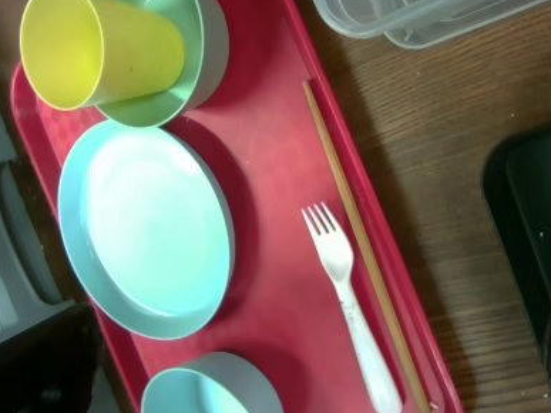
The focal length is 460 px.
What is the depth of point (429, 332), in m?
0.287
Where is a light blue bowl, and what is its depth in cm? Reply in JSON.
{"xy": [191, 386], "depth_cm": 37.5}
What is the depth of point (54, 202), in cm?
42.3
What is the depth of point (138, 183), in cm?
38.2
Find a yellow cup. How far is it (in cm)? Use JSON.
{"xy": [103, 47], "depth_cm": 26.3}
